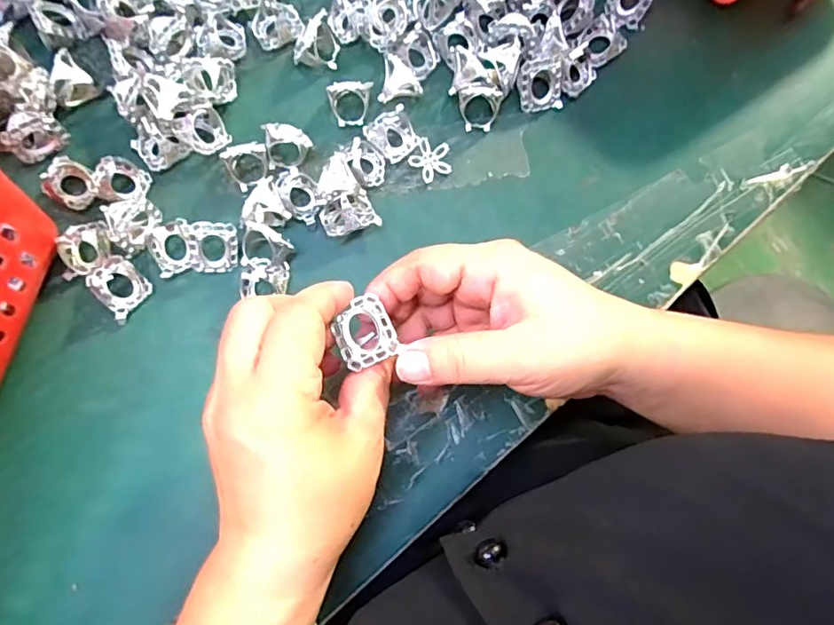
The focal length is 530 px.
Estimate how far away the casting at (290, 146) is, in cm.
31.6
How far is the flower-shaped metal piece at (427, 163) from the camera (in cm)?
32.4
